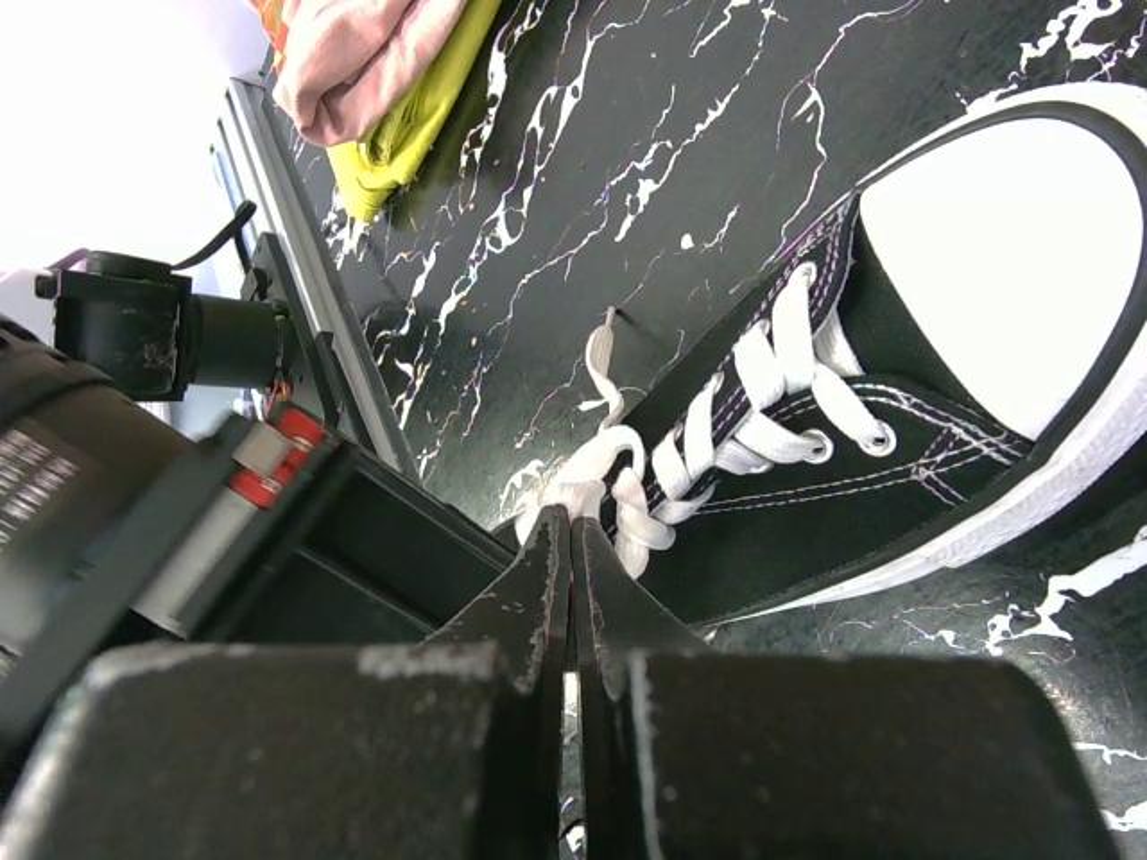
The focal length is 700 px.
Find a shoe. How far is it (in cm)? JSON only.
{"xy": [925, 380], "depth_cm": 15.1}
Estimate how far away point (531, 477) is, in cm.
31.1
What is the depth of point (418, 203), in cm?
38.8
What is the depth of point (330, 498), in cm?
15.1
